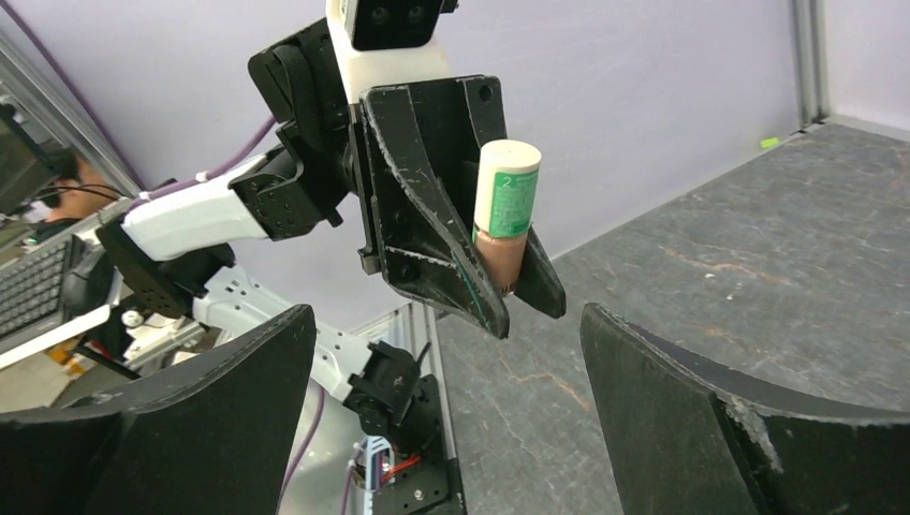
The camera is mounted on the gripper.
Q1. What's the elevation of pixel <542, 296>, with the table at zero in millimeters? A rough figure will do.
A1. It's 323 millimetres up.

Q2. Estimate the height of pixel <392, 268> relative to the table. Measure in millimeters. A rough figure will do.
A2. Its height is 348 millimetres.

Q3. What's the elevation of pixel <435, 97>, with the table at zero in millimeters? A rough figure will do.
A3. It's 405 millimetres up.

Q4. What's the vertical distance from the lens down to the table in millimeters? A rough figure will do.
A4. It's 453 millimetres up.

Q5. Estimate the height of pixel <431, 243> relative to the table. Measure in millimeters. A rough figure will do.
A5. It's 357 millimetres up.

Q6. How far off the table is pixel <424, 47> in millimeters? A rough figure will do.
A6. It's 425 millimetres up.

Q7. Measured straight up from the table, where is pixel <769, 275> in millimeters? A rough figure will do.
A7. It's 0 millimetres up.

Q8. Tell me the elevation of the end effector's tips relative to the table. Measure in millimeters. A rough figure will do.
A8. I'd estimate 369 millimetres.

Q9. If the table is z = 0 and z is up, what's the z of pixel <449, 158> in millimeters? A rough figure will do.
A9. Its height is 376 millimetres.

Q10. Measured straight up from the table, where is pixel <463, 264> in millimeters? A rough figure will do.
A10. Its height is 354 millimetres.

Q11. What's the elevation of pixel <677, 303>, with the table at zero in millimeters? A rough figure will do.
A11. It's 0 millimetres up.

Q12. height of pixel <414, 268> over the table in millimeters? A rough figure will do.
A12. Its height is 346 millimetres.

